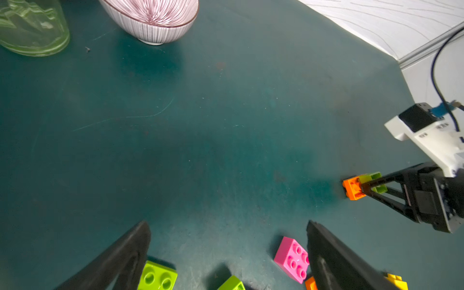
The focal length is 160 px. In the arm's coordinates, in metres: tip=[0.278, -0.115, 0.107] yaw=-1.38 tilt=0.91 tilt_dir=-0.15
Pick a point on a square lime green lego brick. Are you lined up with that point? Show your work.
Square lime green lego brick: at (158, 277)
Going straight down, the gripper lands at: (194, 221)
Offset right in the image ≈ -0.031 m
Offset up in the image ≈ -0.042 m
Image right, in the arm's axes = (cos(yaw), sin(yaw)) = (cos(-1.38), sin(-1.38)) = (0.190, -0.982)
Image up, in the arm's axes = (-sin(yaw), cos(yaw)) = (0.982, 0.190)
Move = offset right × image right + offset up × image up = -0.031 × (0.190, -0.982) + (-0.042) × (0.982, 0.190) = (-0.047, 0.022) m
Target = tip + move = (0.278, -0.115) + (-0.047, 0.022) = (0.231, -0.093) m
Length of the move = √((-0.047)² + 0.022²) = 0.052 m
Lined up (within 0.02 m)? 0.052 ≥ 0.02, so no
